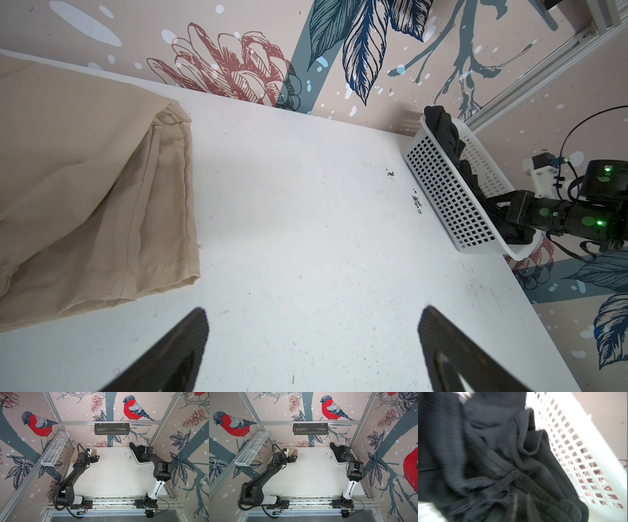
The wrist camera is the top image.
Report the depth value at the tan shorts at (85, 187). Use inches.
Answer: About 8.3 inches.
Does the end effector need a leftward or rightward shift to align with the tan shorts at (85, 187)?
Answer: Left.
